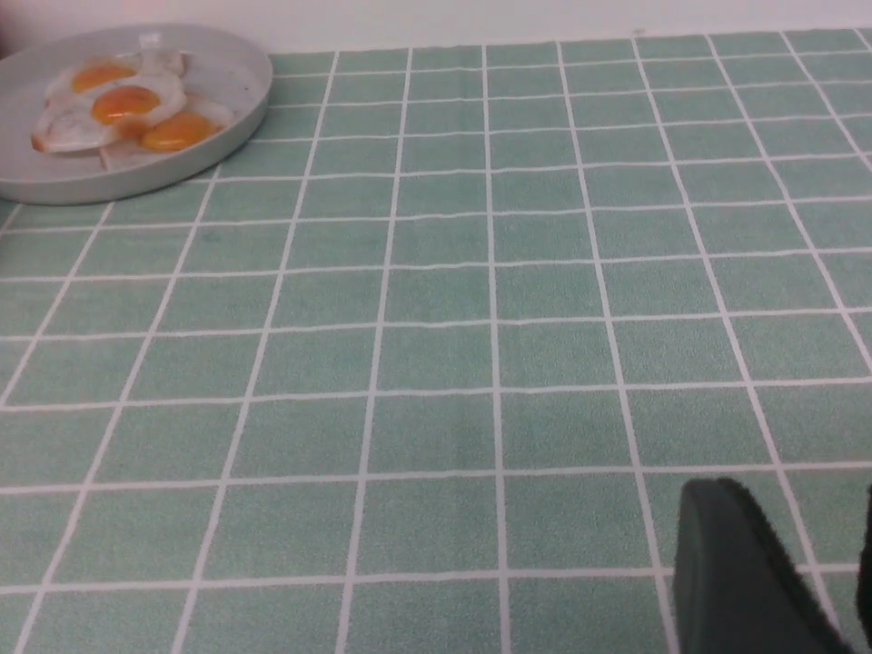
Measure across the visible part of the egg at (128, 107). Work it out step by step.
Physical span: about 8.4 cm
Edges: (33, 132), (183, 93)
Apparent span = sqrt((183 - 33)^2 + (132 - 93)^2) = 155 px
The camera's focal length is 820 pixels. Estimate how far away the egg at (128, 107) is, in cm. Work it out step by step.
Distance = focal length * physical span / apparent span = 820 * 8.4 / 155 = 44.4 cm
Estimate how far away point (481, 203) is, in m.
0.42
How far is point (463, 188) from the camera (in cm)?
42.8
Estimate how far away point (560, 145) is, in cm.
45.5
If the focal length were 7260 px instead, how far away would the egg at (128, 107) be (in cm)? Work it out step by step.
Distance = focal length * physical span / apparent span = 7260 * 8.4 / 155 = 393.4 cm
